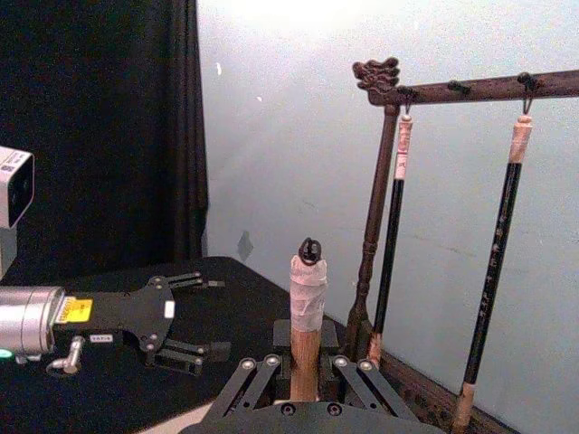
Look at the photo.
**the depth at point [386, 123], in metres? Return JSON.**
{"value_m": 0.300}

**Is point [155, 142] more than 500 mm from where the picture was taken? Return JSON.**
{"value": true}

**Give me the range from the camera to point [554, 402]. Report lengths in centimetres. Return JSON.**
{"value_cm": 35.6}

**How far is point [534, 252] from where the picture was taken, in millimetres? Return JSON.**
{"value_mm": 358}

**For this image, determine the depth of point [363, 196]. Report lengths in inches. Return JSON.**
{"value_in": 20.9}

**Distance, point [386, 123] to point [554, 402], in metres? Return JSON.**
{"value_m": 0.329}

